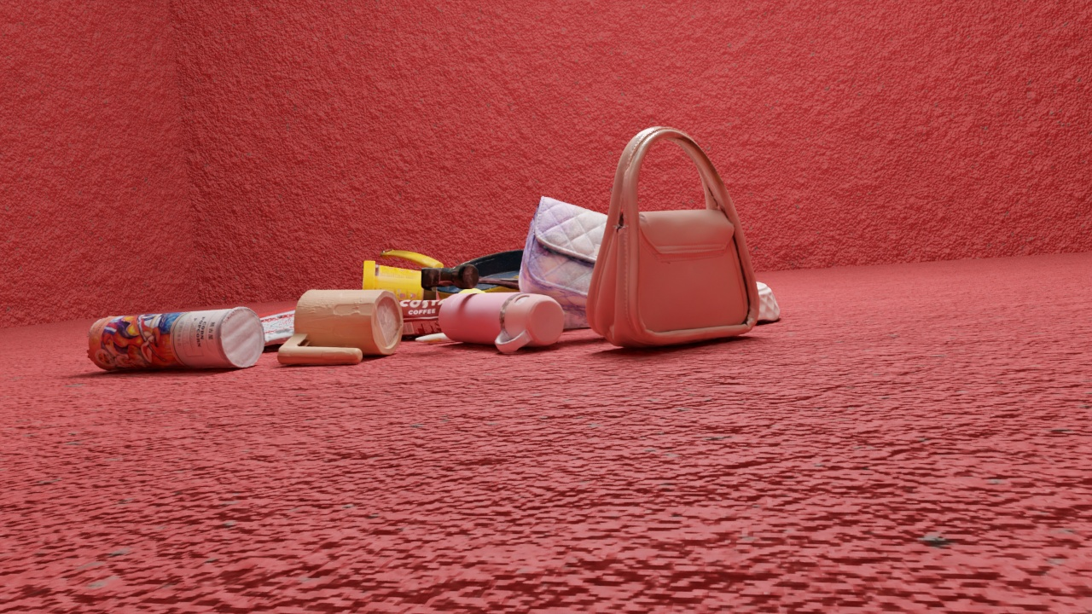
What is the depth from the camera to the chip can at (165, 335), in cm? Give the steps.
Edges: (89, 339), (264, 337)
Real span parallel to the image plane ≈ 21.1 cm
Apparent span = √((264 - 89)² + (339 - 337)²) = 175 px
Focal length ≈ 780 px
Distance from the camera = focal length · real span / apparent span = 780 · 21.1 / 175 = 94.0 cm
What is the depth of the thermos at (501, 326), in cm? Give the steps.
Edges: (439, 324), (564, 320)
Real span parallel to the image plane ≈ 15.2 cm
Apparent span = √((564 - 439)² + (324 - 320)²) = 125 px
Distance from the camera = focal length · real span / apparent span = 780 · 15.2 / 125 = 94.8 cm
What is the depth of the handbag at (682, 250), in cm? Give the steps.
Edges: (671, 127), (671, 345)
Real span parallel to the image plane ≈ 23.5 cm
Apparent span = 345 - 127 = 218 px
Distance from the camera = focal length · real span / apparent span = 780 · 23.5 / 218 = 84.1 cm
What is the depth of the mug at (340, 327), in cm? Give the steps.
Edges: (293, 327), (403, 327)
Real span parallel to the image plane ≈ 13.0 cm
Apparent span = 403 - 293 = 110 px
Distance from the camera = focal length · real span / apparent span = 780 · 13.0 / 110 = 92.2 cm
